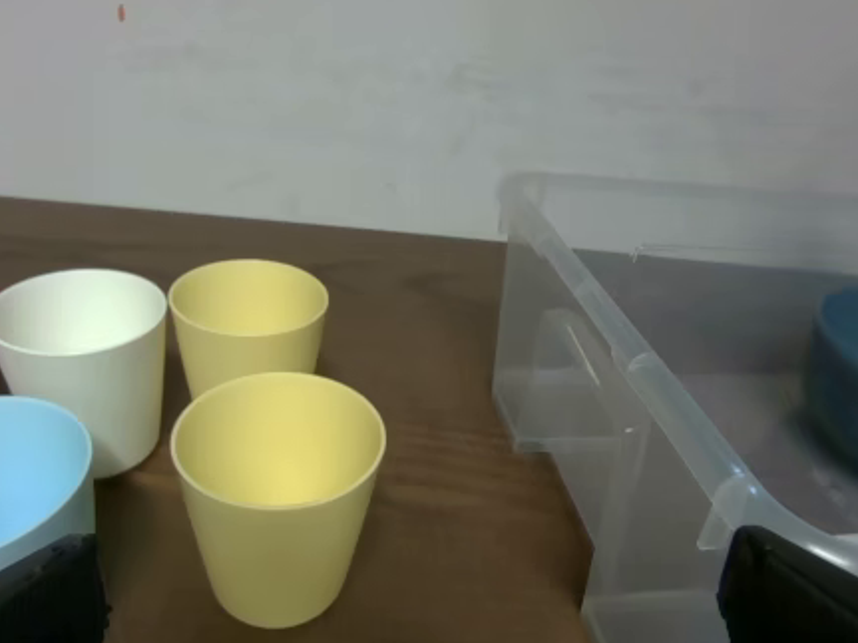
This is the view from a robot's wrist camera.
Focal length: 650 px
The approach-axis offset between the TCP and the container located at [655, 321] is thirty-one centimetres.
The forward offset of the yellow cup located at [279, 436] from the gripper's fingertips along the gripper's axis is sixteen centimetres.
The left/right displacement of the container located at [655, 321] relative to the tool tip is seventeen centimetres to the right.
